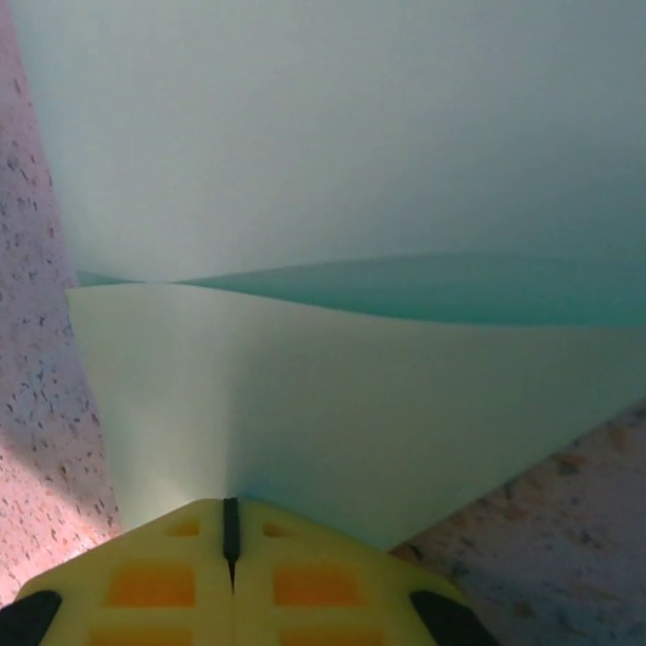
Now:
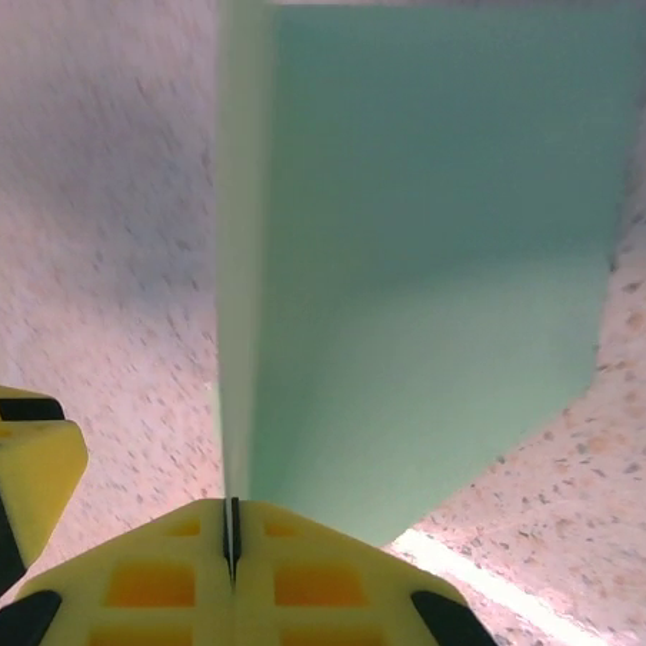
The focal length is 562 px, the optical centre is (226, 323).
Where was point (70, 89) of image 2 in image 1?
out of view
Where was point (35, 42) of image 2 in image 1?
out of view
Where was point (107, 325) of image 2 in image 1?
out of view
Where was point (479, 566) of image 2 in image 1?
out of view
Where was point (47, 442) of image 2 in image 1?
moved
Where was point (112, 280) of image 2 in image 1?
out of view
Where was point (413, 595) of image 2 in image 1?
on the gripper
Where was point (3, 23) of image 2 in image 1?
out of view
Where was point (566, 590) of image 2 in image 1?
out of view
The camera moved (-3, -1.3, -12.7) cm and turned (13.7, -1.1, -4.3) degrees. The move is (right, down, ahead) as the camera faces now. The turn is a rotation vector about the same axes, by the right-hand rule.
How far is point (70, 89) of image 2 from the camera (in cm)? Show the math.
Match in image 1: out of view, so can't triangulate
Depth ≈ 30.5 cm
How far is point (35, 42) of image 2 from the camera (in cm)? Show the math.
Match in image 1: out of view, so can't triangulate
Depth ≈ 32.7 cm
